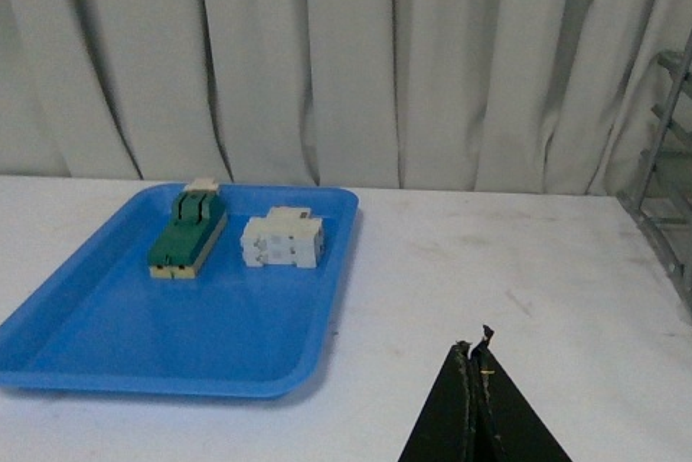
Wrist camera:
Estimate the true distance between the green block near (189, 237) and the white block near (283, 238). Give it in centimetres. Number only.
10.0

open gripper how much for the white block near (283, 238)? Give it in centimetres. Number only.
8.2

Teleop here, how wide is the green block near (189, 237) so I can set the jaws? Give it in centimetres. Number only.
5.4

